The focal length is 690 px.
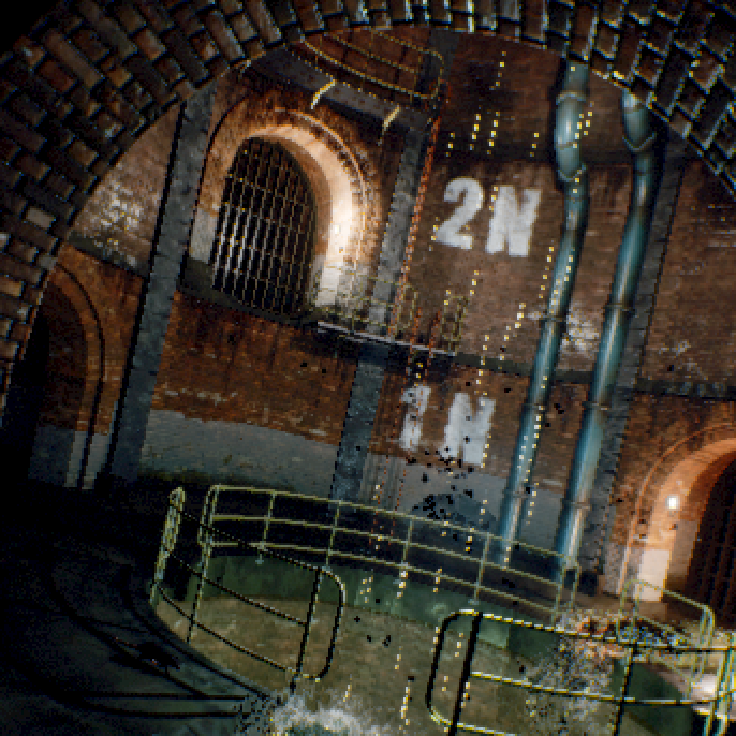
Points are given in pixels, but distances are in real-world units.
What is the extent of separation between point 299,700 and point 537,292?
10465mm

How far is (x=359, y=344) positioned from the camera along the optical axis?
1665 cm

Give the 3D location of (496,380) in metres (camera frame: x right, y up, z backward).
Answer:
(2.98, -0.36, -16.66)

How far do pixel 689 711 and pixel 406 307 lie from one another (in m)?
10.3

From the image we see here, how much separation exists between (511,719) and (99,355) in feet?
33.4

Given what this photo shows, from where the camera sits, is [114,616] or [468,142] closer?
[114,616]

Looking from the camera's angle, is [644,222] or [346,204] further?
[346,204]

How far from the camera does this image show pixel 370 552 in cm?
1490

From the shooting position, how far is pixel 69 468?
40.6ft

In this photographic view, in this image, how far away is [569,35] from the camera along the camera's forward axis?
2513mm

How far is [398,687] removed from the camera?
13.0 m

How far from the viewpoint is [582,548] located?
1510 centimetres

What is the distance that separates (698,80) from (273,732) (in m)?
5.23

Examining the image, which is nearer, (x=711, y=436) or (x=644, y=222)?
(x=711, y=436)

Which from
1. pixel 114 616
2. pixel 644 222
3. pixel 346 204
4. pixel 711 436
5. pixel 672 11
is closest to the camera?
pixel 672 11

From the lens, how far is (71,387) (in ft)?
41.2

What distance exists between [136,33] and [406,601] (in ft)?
39.1

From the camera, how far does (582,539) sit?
1515cm

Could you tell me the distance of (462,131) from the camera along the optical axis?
17.4 meters

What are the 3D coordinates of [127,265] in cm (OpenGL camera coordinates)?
(-459, 195, -1293)

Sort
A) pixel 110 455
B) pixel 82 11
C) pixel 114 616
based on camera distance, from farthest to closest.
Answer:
pixel 110 455
pixel 114 616
pixel 82 11

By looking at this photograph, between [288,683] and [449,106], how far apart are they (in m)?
13.5

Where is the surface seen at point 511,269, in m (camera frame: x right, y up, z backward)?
(3.32, 2.25, -16.99)
